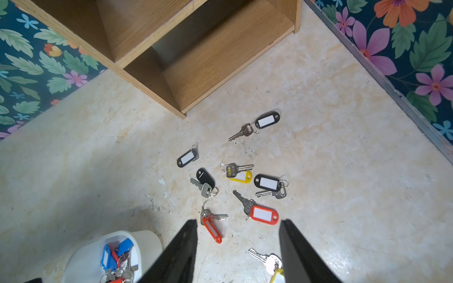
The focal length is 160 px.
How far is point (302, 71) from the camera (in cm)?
31.9
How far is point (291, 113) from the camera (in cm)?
30.3
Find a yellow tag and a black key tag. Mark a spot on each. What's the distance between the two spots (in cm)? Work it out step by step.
Yellow tag: pixel (243, 177), depth: about 29.6 cm
Black key tag: pixel (269, 183), depth: about 27.7 cm
Difference in the image plane: about 4.5 cm
Depth difference = 29.6 - 27.7 = 1.9 cm
Total distance = sqrt(difference in the image plane^2 + depth difference^2) = sqrt(4.5^2 + 1.9^2) = 4.9 cm
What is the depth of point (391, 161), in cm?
24.1
